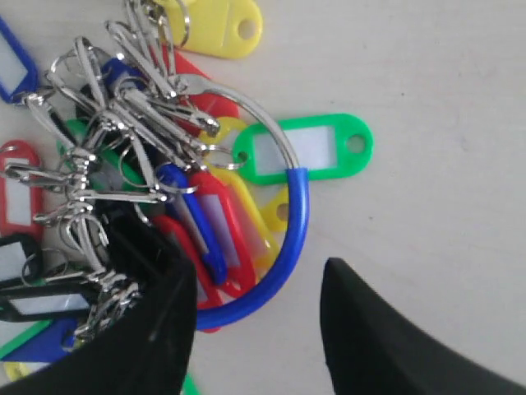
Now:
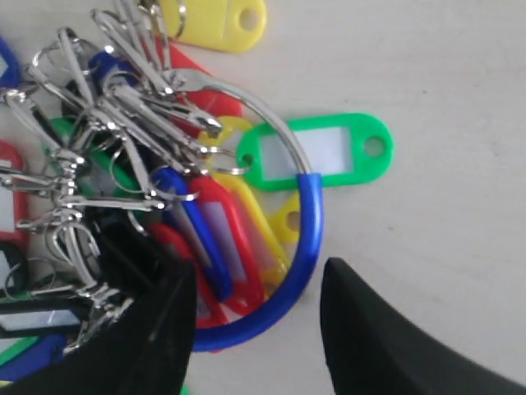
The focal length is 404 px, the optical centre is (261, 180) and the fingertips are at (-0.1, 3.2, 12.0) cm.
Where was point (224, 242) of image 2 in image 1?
[220, 231]
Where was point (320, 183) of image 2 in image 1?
[307, 177]
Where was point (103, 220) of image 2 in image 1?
[112, 212]
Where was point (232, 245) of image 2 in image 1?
[227, 234]
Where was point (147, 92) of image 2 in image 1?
[154, 95]
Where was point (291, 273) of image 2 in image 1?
[279, 259]
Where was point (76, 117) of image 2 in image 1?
[90, 118]
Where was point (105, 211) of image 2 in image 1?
[114, 203]
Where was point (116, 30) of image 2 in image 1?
[127, 39]
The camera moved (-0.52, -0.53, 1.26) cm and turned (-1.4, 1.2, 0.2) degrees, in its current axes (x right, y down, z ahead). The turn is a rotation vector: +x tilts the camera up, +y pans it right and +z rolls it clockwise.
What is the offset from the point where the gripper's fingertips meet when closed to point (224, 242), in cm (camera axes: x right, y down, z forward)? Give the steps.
In image 1: (220, 231)
Lens distortion: small
Without the rotation = (220, 231) rotated by (1.4, -1.2, -0.2) degrees = (212, 221)
Disparity in y = 221 - 242 = -21 px
Pixels from centre = 221 - 180 = 41 px
Depth = (focal length * move down - pixels from centre * move ahead) / disparity = (404 * (-0.53) - 41 * 1.26) / (-21) = (-214.12 - 51.66) / (-21) = -265.78 / (-21) = 12.7 cm
Right of the camera = (x - centre x) * depth / focal length = (224 - 261) * 12.7 / 404 = -1.2 cm
Down from the camera = (y - centre y) * depth / focal length = (242 - 180) * 12.7 / 404 = 1.9 cm
Offset = (right, down, depth) - fingertips = (-1.2, 1.9, 12.7) - (-0.1, 3.2, 12.0) = (-1.1, -1.3, 0.7) cm
If I closed now, would that point be between the fingertips? maybe
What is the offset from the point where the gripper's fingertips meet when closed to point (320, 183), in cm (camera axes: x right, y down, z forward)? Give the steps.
In image 1: (307, 177)
Lens distortion: small
Without the rotation = (307, 177) rotated by (1.4, -1.2, -0.2) degrees = (298, 167)
Disparity in x = 298 - 320 = -22 px
Pixels from centre = 298 - 261 = 37 px
Depth = (focal length * move right - pixels from centre * move ahead) / disparity = (404 * (-0.52) - 37 * 1.26) / (-22) = (-210.08 - 46.62) / (-22) = -256.7 / (-22) = 11.7 cm
Right of the camera = (x - centre x) * depth / focal length = (320 - 261) * 11.7 / 404 = 1.7 cm
Down from the camera = (y - centre y) * depth / focal length = (183 - 180) * 11.7 / 404 = 0.1 cm
Offset = (right, down, depth) - fingertips = (1.7, 0.1, 11.7) - (-0.1, 3.2, 12.0) = (1.8, -3.1, -0.3) cm
If I closed now, would that point be between the fingertips? no
